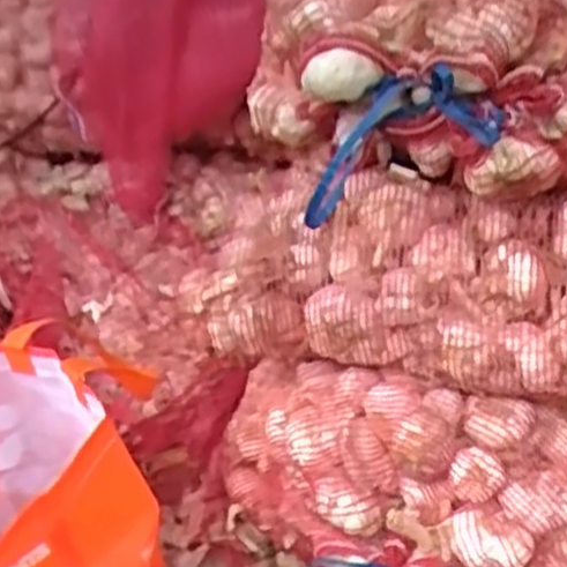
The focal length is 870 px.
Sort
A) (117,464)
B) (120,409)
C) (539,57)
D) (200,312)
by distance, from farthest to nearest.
(120,409), (200,312), (117,464), (539,57)

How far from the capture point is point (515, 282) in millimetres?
611

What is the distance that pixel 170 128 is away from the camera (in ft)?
3.316

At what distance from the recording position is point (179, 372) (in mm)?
884

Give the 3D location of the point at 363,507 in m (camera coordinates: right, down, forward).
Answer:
(0.062, 0.174, 0.669)

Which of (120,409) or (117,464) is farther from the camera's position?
(120,409)

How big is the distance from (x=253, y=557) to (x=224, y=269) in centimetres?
28.5

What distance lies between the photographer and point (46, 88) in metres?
1.052

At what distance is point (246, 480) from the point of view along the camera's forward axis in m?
0.767

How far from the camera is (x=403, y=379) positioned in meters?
0.670

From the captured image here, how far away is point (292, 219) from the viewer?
697 millimetres

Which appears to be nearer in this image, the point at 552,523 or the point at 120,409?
the point at 552,523

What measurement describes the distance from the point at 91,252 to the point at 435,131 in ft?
1.671

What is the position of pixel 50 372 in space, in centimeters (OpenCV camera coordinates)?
(-19.2, 7.4, 72.7)

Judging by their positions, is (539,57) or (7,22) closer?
(539,57)

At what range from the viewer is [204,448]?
869 millimetres

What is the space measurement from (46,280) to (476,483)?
1.789 ft

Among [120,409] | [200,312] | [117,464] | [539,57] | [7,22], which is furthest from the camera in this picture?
[7,22]

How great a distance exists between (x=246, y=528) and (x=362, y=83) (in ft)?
1.438

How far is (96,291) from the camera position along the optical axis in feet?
3.219

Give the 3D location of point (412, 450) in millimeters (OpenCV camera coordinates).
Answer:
(96, 125, 641)

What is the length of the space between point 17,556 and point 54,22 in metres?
0.709

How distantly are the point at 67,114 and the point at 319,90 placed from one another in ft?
1.607
